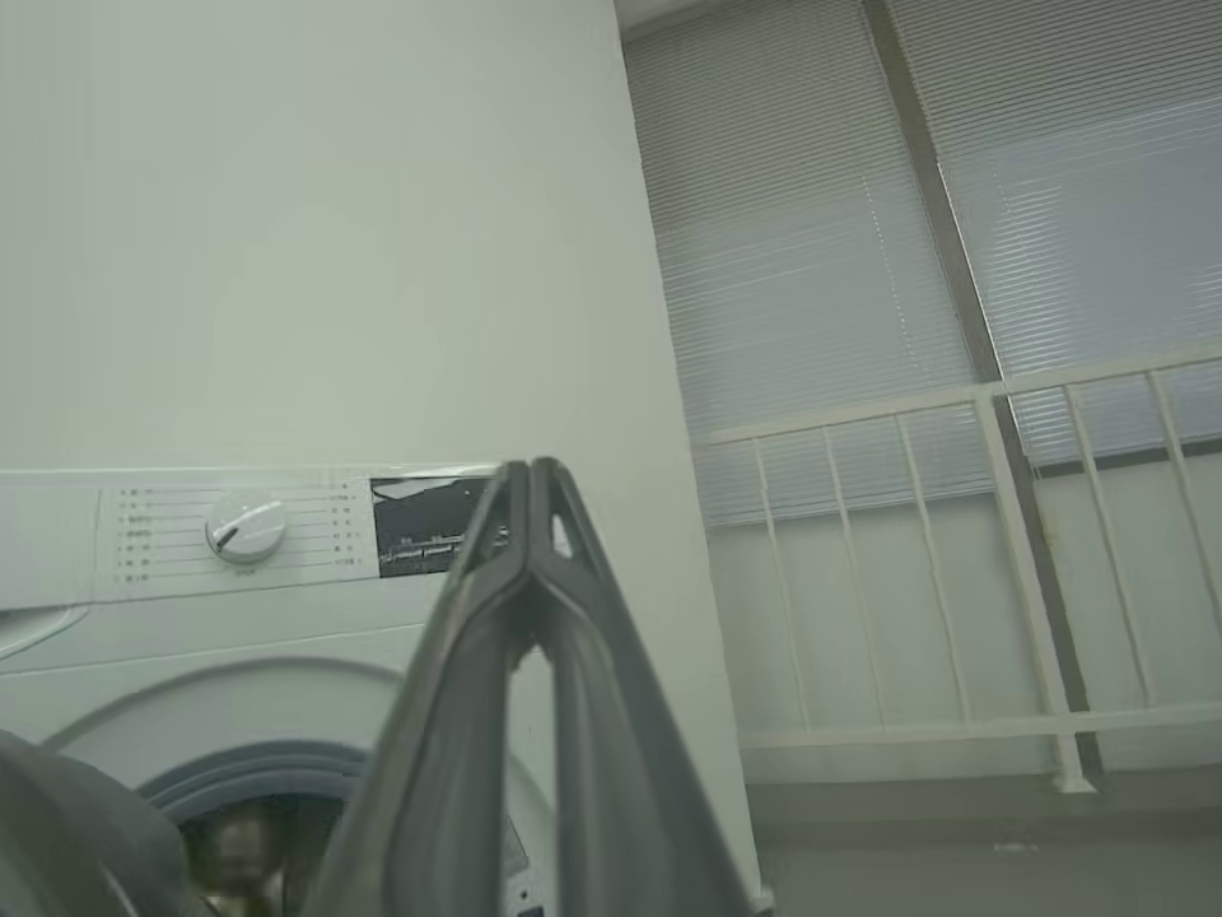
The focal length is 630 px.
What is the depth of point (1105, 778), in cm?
149.2
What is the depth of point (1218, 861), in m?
1.081
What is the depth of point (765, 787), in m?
1.806
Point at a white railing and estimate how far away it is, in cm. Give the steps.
Position in the image: (1063, 721)
Opposite edges: (1023, 378), (1084, 732)
Apparent size = sqrt((1084 - 1023)^2 + (732 - 378)^2) = 359 px
Actual size ≈ 88.0 cm
Distance = focal length * actual size / apparent size = 630 * 88.0 / 359 = 154.4 cm
